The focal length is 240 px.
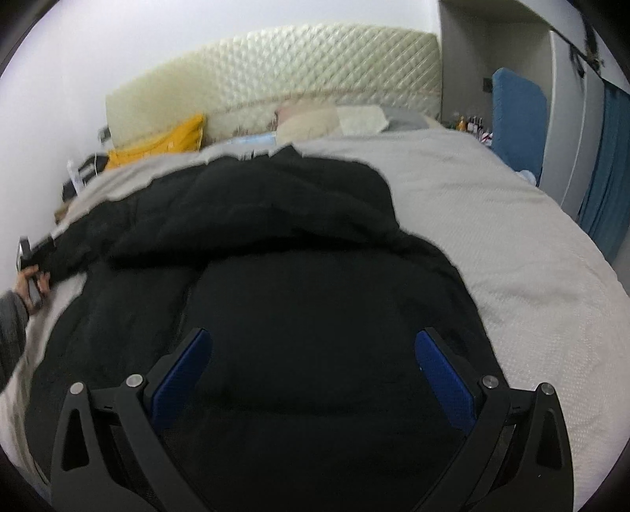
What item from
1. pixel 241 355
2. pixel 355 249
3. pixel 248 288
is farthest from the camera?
pixel 355 249

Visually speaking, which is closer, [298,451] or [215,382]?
[298,451]

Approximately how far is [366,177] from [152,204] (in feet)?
1.030

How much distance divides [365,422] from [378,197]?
27.8cm

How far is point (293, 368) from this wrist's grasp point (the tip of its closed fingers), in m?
0.053

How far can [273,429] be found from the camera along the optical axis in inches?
4.93

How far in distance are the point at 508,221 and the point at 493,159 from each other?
382mm

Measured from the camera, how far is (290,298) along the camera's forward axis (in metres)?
0.209

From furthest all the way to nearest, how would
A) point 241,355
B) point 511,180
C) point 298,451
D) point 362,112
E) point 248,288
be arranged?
point 362,112, point 511,180, point 248,288, point 241,355, point 298,451

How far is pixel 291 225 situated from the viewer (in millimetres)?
250

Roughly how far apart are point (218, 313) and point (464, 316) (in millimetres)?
223

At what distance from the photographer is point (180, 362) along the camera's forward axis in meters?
0.081

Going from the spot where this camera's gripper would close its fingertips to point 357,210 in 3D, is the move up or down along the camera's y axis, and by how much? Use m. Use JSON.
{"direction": "up", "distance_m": 0.093}

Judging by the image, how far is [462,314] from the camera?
0.619 feet

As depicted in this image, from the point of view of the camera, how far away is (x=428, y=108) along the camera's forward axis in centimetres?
91.9

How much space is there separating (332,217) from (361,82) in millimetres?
978

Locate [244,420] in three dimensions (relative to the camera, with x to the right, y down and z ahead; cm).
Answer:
(-4.4, 10.5, 12.9)

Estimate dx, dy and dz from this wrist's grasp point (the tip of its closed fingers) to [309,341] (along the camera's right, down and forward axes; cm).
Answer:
(-0.3, 2.5, 4.8)

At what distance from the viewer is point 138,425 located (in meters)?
0.043

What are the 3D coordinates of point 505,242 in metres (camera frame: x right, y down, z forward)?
(0.310, -0.028, 0.296)

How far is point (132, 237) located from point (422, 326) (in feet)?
1.119

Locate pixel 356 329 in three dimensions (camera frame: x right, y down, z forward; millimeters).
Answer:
(36, 55, 186)

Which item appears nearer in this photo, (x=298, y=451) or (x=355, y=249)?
(x=298, y=451)

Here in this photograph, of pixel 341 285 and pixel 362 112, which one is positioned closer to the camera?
pixel 341 285

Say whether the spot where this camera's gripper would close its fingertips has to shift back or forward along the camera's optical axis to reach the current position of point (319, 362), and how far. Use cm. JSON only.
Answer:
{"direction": "forward", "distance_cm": 3.4}

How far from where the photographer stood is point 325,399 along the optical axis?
0.143 m

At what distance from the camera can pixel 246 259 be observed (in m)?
0.253
